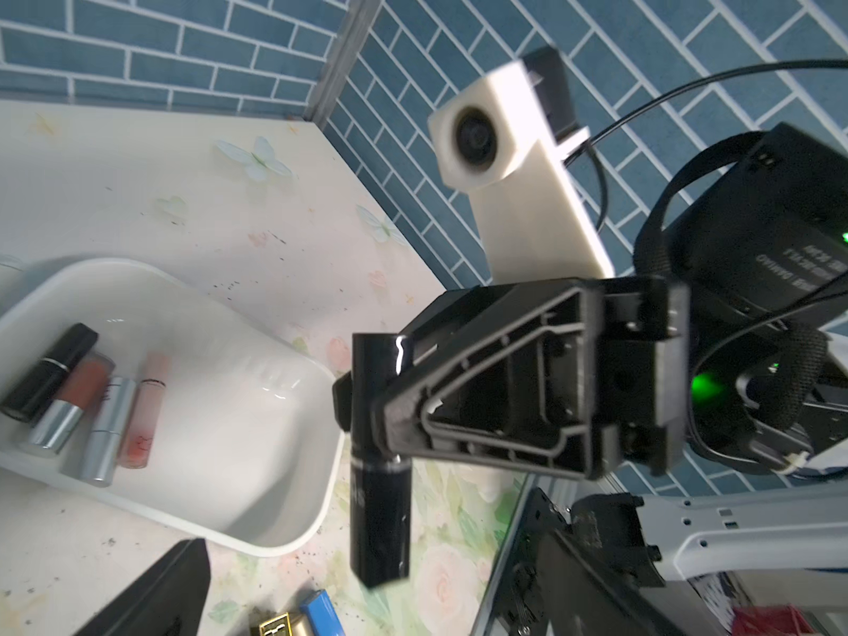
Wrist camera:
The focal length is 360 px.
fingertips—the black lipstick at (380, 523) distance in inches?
0.6 inches
